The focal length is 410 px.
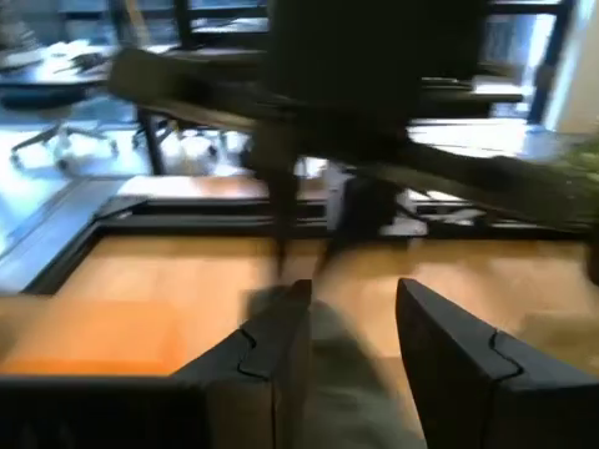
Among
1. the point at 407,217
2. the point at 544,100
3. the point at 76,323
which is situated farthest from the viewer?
the point at 544,100

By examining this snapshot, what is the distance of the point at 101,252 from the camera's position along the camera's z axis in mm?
516

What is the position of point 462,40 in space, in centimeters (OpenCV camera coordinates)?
(3.7, -4.2, 8.9)

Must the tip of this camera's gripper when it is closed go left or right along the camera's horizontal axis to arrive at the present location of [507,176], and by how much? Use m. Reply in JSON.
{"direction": "right", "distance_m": 0.057}

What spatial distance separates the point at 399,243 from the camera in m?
0.50

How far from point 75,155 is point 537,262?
10.500ft

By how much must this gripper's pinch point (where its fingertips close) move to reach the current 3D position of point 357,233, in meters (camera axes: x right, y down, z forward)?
(0.008, -0.016, 0.053)

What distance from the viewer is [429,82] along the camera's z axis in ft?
0.31

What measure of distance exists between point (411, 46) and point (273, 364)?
0.247 ft

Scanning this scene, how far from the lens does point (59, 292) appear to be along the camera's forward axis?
455 mm

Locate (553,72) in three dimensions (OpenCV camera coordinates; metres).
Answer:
(1.781, -1.064, 2.727)

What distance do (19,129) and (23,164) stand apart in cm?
61.6

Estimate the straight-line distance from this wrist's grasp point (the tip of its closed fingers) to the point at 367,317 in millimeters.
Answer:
308

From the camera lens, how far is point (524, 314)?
1.279ft

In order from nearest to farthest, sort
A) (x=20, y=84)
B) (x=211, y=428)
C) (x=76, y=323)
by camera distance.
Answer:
(x=211, y=428) < (x=76, y=323) < (x=20, y=84)

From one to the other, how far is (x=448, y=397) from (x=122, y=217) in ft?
1.80

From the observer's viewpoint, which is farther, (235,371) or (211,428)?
(235,371)

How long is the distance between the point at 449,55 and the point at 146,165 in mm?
2931

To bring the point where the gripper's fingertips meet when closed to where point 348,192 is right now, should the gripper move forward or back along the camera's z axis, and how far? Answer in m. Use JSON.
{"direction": "forward", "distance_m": 0.040}

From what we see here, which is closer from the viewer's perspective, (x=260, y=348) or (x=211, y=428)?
(x=211, y=428)

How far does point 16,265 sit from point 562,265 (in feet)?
7.32

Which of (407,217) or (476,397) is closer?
(476,397)

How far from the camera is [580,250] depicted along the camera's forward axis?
467 millimetres

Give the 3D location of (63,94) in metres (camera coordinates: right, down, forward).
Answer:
(-1.497, -0.828, 2.634)

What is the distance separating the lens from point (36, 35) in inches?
101.79

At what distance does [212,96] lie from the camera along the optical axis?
0.16 metres

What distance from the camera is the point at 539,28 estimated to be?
2.64m
